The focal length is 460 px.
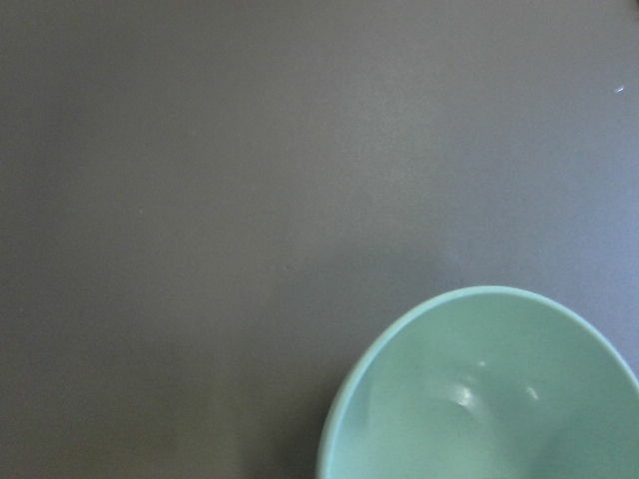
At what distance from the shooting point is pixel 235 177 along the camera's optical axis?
0.22 meters

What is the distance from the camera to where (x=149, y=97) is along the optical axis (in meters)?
0.22

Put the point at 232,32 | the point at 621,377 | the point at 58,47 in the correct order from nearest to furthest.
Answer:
the point at 621,377, the point at 58,47, the point at 232,32

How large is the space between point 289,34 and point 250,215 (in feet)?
0.34

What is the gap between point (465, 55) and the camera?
10.84 inches

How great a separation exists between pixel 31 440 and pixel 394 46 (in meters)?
0.25

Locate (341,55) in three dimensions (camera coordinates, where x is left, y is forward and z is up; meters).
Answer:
(-0.012, 0.252, 0.101)

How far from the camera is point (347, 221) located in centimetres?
22.5

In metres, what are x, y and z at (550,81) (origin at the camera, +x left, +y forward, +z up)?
(-0.143, 0.287, 0.100)

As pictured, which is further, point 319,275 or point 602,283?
point 602,283

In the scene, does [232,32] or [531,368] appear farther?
[232,32]

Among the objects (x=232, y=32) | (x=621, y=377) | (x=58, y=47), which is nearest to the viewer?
(x=621, y=377)

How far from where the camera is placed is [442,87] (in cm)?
26.4

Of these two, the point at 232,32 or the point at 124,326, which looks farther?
the point at 232,32

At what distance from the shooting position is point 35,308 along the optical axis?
0.18 meters

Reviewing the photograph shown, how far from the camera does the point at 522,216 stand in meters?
0.25

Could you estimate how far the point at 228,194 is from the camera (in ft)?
0.70

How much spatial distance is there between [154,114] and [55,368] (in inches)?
4.59

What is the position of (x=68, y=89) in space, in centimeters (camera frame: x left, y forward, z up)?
(11.3, 20.8, 6.9)

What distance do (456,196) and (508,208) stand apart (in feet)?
0.10

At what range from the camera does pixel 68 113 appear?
0.20 meters

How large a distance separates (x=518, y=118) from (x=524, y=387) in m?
0.16

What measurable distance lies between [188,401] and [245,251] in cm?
6.6
